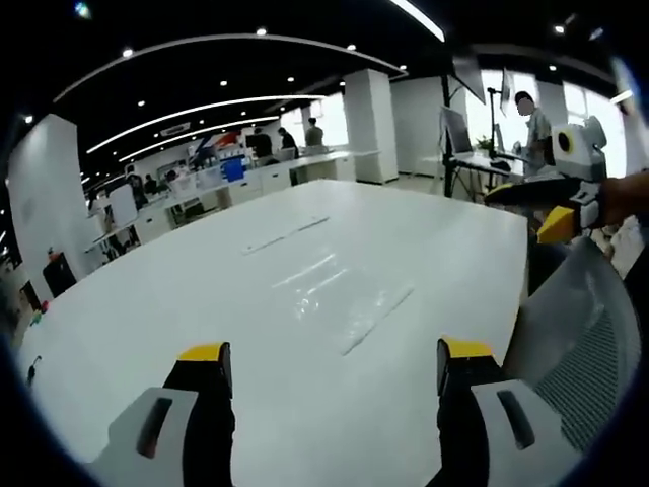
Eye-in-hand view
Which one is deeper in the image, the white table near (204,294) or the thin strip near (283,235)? The thin strip, I'd say.
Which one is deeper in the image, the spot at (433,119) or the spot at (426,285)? The spot at (433,119), I'd say.
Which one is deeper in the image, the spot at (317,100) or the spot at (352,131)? The spot at (317,100), I'd say.
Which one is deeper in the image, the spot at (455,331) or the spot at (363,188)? The spot at (363,188), I'd say.
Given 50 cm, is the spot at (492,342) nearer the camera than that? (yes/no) Yes
